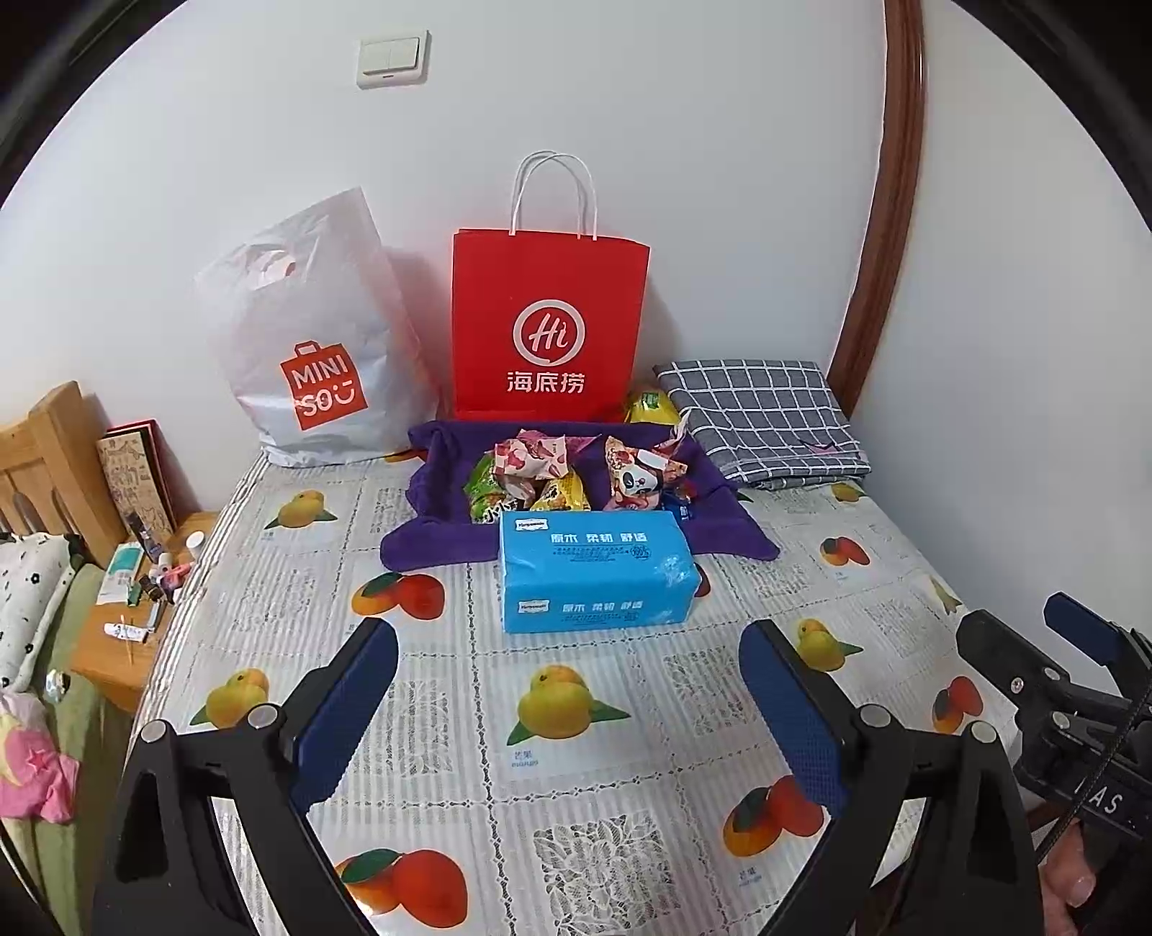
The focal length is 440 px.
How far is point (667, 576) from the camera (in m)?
0.33
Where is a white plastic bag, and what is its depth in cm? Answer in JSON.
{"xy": [317, 349], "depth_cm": 40.8}
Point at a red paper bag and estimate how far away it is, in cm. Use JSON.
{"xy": [546, 310], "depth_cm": 47.7}
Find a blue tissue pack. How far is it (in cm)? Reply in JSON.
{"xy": [574, 570], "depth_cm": 32.4}
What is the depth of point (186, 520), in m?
0.61
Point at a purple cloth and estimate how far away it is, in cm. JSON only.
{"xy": [441, 534], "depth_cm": 38.0}
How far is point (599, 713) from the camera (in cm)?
28.8
